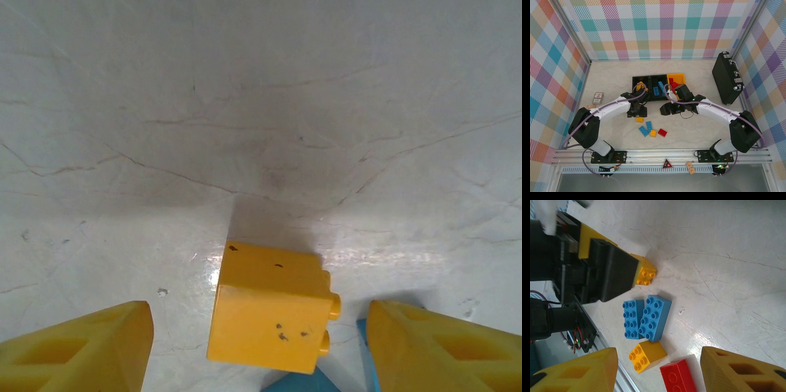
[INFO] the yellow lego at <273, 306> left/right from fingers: 5 millimetres right
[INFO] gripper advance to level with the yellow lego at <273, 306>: 10 millimetres
